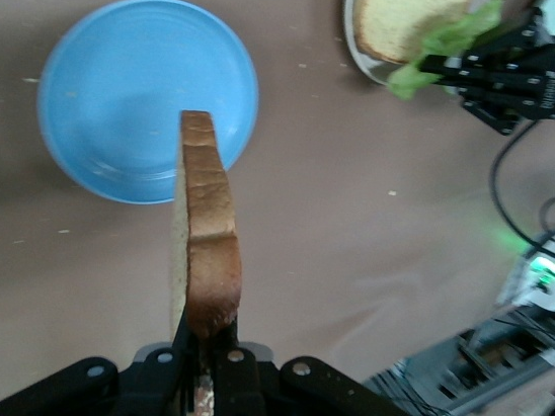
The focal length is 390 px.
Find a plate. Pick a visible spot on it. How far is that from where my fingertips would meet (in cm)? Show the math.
Where the fingertips would meet: pixel (209, 325), depth ≈ 16.4 cm
Plate: pixel (146, 59), depth ≈ 35.8 cm
Forward = object depth - fingertip depth = 35.8 - 16.4 = 19.4 cm
Right of the fingertips ≈ -7.0 cm
Down from the fingertips ≈ -17.0 cm
Distance = √(forward² + right² + down²) = √(19.4² + (-7.0)² + (-17.0)²) = 26.7 cm
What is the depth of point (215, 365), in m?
0.113
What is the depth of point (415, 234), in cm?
67.4
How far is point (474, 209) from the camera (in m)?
0.712
